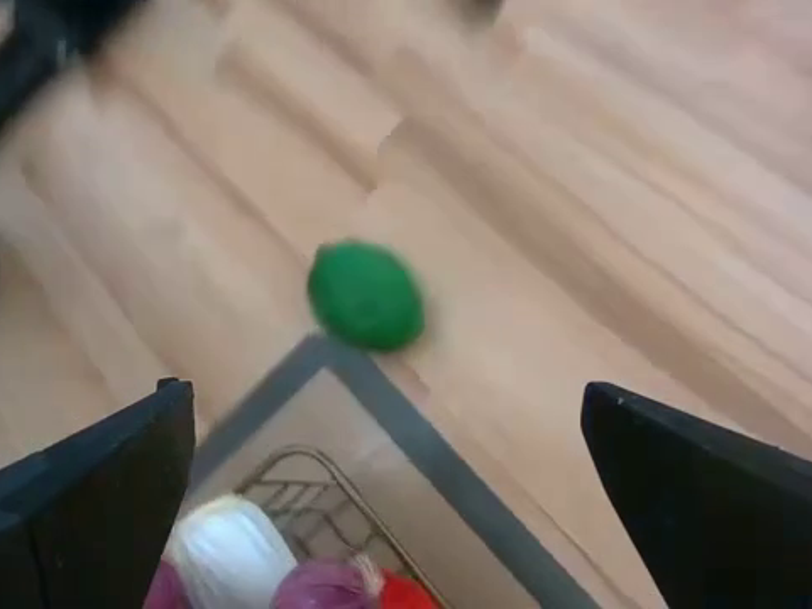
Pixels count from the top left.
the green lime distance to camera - 35.3 cm
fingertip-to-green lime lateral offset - 0.1 cm to the left
